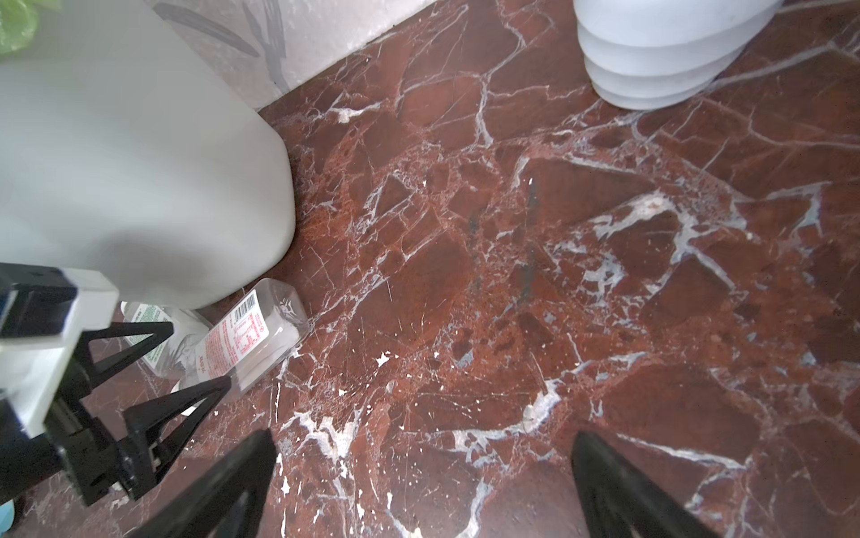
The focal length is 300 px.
Which way should I jog the tool to line it up with the bottle at 261,331, left or right? Answer: left
From the tips of the fingers, how far forward along the approach axis is the bottle at 261,331? Round it. Answer: about 17 cm
